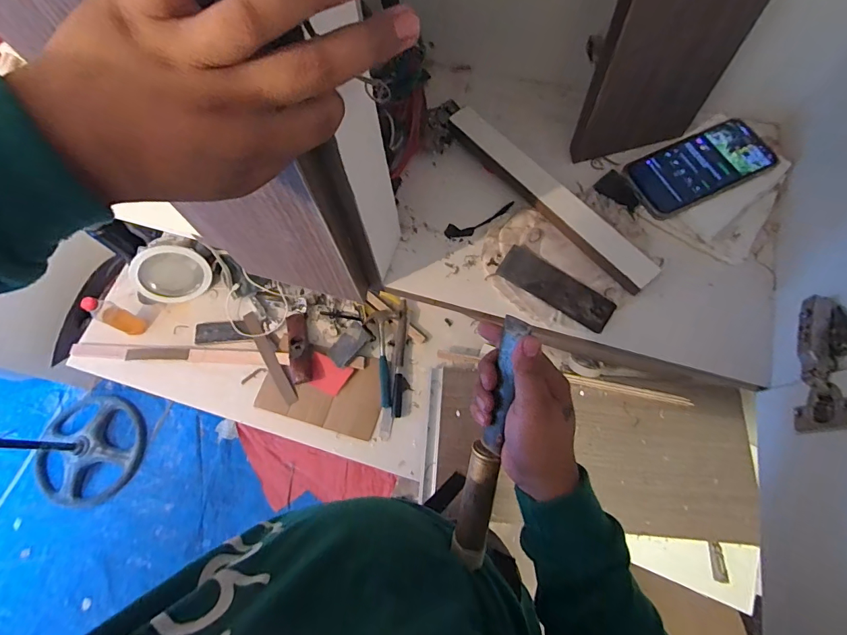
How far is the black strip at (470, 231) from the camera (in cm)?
51.9
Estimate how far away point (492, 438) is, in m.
0.37
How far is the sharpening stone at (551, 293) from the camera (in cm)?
47.7
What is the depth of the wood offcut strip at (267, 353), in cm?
110.3
